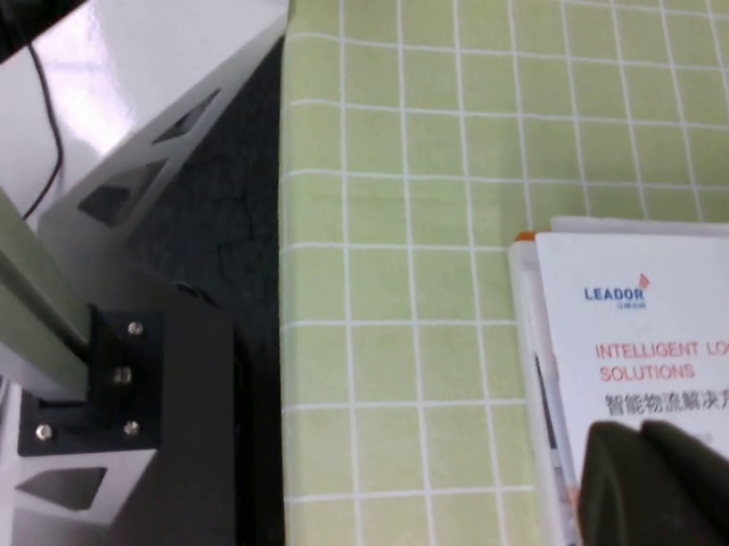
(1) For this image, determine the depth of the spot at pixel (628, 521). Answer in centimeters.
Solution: 8.1 cm.
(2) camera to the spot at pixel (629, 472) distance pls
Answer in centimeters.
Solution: 9.3 cm.
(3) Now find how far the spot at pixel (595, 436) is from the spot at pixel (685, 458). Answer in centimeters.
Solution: 1.5 cm.
